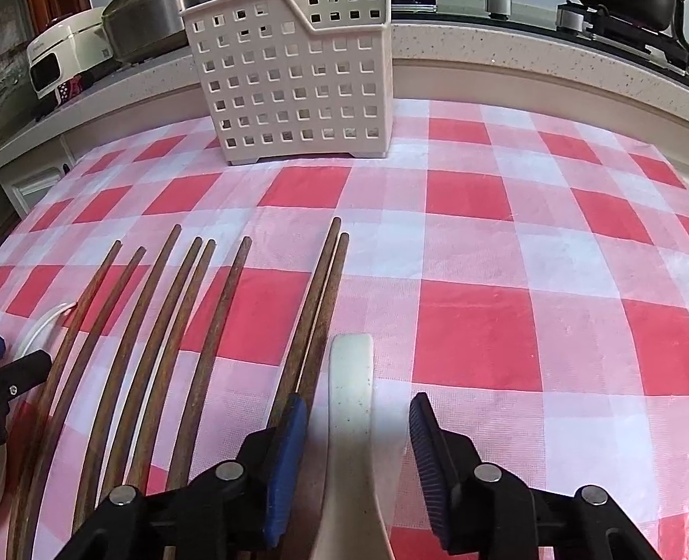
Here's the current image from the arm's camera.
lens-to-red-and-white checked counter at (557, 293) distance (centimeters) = 16.1
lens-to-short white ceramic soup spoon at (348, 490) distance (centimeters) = 9.9
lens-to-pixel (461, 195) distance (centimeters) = 22.6
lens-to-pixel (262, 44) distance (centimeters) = 21.1
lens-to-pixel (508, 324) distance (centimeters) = 15.1
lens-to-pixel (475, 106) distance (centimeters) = 34.7
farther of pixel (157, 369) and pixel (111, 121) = pixel (111, 121)
